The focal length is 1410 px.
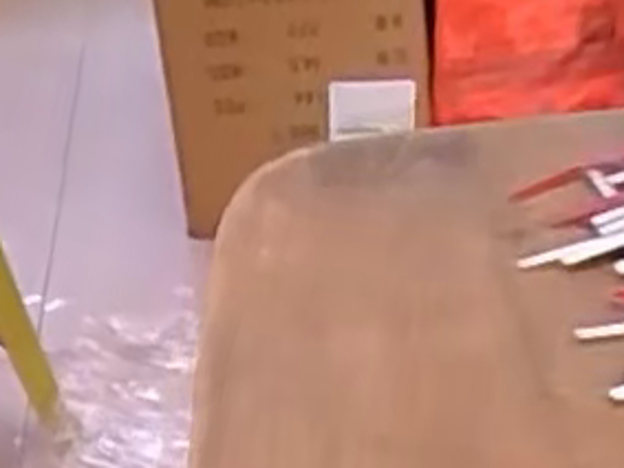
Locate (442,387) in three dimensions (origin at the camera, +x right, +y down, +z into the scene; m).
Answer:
(0.035, 0.041, 0.383)

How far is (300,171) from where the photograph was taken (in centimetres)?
46.7

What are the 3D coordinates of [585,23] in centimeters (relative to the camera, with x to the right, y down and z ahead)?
(32.2, -25.0, 170.5)

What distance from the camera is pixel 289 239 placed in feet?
1.495

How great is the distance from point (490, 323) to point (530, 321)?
0.011 m

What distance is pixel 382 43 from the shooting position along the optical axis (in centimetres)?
165.1

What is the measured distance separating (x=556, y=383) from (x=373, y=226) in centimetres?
8.8

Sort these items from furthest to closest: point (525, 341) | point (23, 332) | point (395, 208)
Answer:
point (23, 332) → point (395, 208) → point (525, 341)

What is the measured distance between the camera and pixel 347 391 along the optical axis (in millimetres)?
382

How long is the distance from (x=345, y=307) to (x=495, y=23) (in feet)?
4.239

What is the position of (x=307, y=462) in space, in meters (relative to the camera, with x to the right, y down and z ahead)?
(-0.001, 0.057, 0.354)

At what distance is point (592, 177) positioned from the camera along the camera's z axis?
464mm

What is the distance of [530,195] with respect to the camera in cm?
45.8

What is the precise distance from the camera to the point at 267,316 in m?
0.421

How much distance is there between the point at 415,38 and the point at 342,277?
4.134 ft

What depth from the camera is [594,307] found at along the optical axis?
1.354 ft

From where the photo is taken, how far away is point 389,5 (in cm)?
160.0

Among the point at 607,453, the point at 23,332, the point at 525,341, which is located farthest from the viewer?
the point at 23,332

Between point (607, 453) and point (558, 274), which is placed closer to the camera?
point (607, 453)

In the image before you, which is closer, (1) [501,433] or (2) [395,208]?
(1) [501,433]

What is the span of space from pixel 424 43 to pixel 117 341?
0.518 meters

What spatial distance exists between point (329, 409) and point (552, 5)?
1.357m

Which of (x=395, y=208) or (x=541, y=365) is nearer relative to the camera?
(x=541, y=365)
